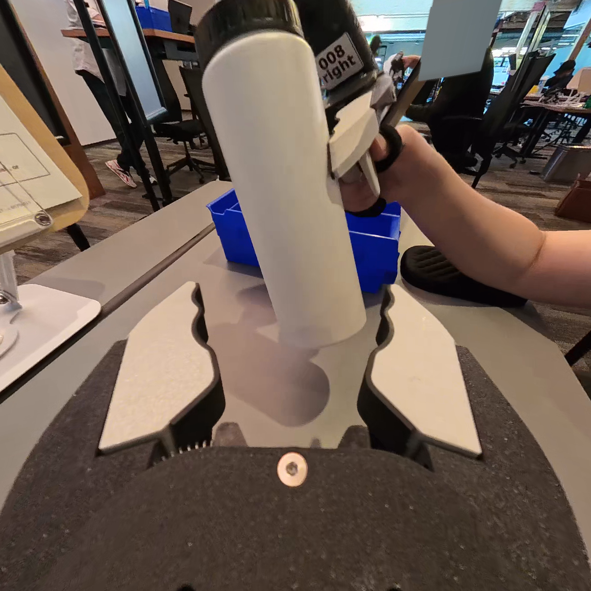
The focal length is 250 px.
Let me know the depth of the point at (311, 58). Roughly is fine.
5 in.

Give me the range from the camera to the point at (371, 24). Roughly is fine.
189 in.

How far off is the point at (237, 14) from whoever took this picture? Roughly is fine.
5 in.

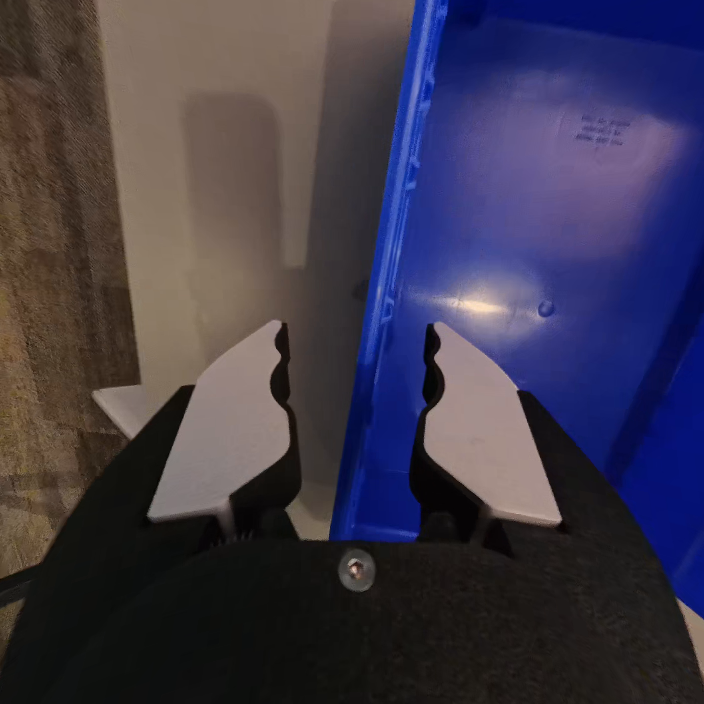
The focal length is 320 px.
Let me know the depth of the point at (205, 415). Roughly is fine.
3 in.

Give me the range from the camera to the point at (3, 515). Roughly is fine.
50 in.

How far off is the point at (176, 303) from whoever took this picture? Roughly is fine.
8 in.

